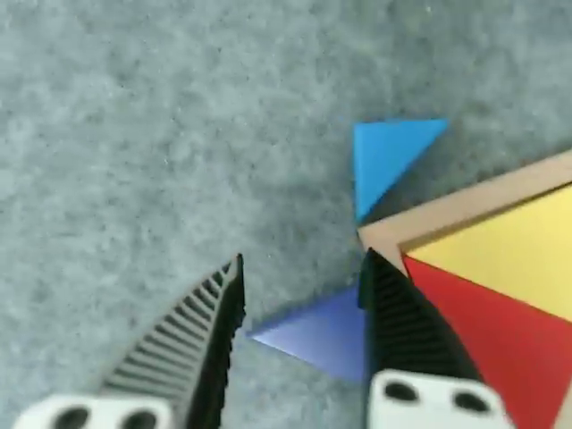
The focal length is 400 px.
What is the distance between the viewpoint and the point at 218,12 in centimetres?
16.5

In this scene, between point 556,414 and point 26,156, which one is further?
point 26,156

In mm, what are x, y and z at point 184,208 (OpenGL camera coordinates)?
(-41, 4, -163)

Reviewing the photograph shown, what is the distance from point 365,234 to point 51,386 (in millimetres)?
142

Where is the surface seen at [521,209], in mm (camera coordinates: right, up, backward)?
(82, 3, -141)

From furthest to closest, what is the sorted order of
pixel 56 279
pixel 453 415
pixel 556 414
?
pixel 56 279, pixel 556 414, pixel 453 415

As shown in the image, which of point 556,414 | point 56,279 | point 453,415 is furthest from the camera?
point 56,279

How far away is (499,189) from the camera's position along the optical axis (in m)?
0.14

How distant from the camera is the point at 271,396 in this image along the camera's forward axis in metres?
0.16

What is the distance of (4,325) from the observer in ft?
0.55

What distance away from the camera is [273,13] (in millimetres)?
163

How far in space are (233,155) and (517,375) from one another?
130mm

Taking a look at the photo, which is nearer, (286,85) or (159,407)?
(159,407)

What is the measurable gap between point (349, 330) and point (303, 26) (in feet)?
0.39

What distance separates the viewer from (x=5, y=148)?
0.559 feet

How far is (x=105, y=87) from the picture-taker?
169mm

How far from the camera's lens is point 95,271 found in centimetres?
16.5

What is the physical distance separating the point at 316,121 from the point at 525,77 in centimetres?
8.1

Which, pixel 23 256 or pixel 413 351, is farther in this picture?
pixel 23 256

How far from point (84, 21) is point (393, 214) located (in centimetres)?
15.2

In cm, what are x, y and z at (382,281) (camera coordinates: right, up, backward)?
(2.8, -1.8, -11.5)

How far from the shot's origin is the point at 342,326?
14.6 cm

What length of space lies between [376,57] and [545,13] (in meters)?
0.07
